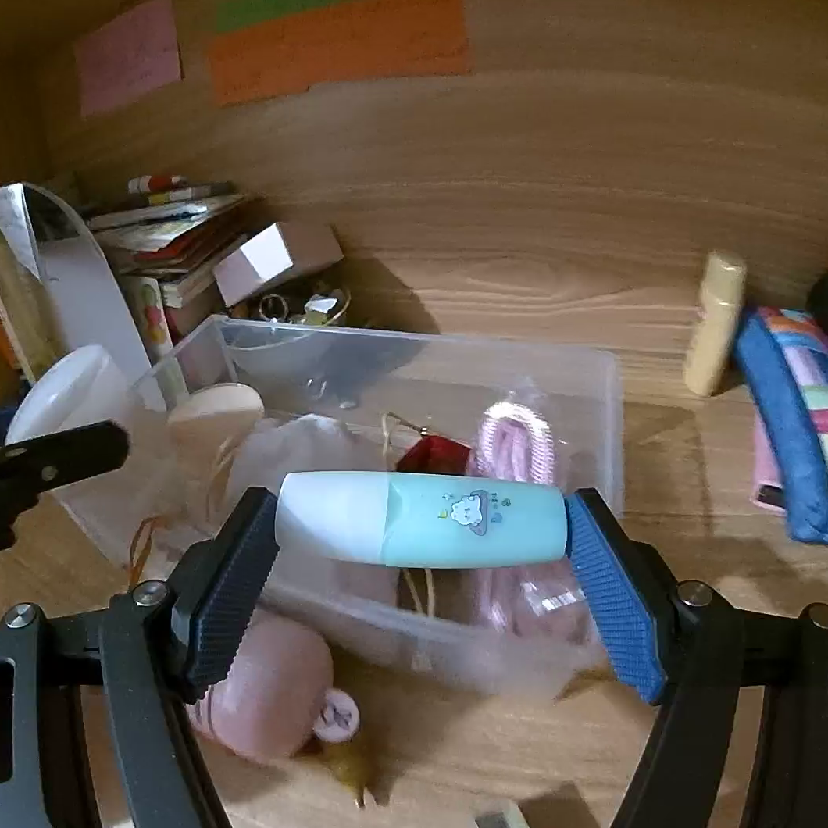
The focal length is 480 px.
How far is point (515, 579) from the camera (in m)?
0.15
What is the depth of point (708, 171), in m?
0.26
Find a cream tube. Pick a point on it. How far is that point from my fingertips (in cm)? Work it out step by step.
Where the fingertips would meet: pixel (422, 509), depth ≈ 12.9 cm
Cream tube: pixel (411, 520), depth ≈ 11.0 cm
Ahead = object depth − fingertip depth = 11.0 − 12.9 = -1.9 cm
Right of the fingertips ≈ -0.3 cm
Down from the fingertips ≈ -0.3 cm
Straight-line distance = √(ahead² + right² + down²) = √((-1.9)² + (-0.3)² + (-0.3)²) = 1.9 cm
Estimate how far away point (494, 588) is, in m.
0.15
